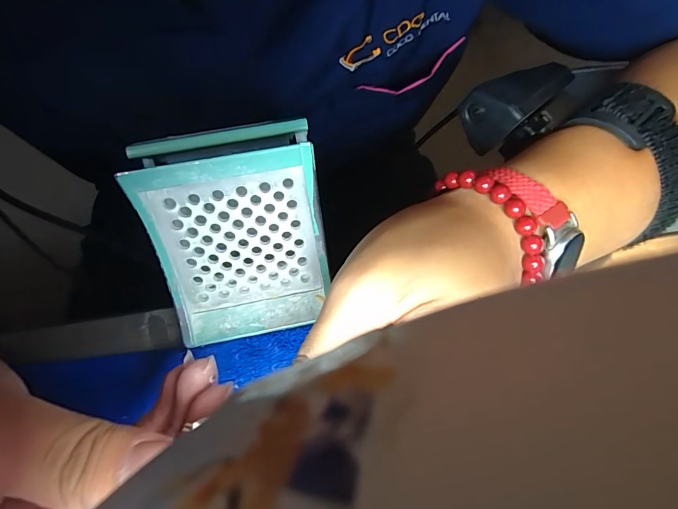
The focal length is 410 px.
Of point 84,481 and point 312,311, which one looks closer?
point 84,481

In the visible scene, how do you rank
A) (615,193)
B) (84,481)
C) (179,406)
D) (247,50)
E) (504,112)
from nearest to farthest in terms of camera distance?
(84,481) < (179,406) < (615,193) < (504,112) < (247,50)

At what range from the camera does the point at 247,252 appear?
0.188m

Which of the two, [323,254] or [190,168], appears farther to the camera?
[323,254]

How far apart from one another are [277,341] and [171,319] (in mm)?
57

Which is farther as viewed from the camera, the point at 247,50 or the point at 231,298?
the point at 247,50

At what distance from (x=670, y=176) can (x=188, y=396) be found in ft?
0.710

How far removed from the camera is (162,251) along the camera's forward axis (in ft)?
0.582

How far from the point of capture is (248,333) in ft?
0.644

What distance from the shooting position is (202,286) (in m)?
0.193

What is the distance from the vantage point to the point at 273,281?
0.199 meters

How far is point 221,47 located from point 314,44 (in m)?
0.055

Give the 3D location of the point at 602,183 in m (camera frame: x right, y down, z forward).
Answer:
(0.112, -0.030, 0.171)

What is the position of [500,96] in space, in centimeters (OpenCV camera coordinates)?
(8.2, -8.0, 20.5)

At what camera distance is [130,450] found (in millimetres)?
107

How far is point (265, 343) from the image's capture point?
19.8cm

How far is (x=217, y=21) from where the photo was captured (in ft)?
0.749

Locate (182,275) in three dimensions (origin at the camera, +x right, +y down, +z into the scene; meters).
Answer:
(-0.073, 0.010, 0.188)

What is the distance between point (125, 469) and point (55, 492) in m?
0.016

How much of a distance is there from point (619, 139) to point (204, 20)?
22.2 centimetres

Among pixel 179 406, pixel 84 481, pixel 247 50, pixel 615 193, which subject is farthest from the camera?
pixel 247 50

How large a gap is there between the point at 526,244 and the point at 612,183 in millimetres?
54

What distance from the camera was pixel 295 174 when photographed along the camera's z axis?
0.566 ft
